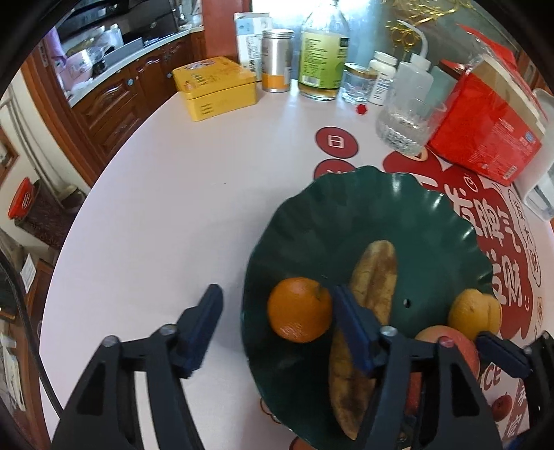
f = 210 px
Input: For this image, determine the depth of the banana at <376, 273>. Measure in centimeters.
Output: 12
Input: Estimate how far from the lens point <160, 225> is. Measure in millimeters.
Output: 178
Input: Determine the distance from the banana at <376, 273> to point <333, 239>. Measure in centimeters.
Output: 5
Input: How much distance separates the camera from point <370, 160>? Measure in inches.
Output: 9
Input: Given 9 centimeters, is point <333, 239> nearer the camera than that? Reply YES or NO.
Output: NO
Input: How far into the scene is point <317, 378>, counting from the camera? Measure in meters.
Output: 0.11
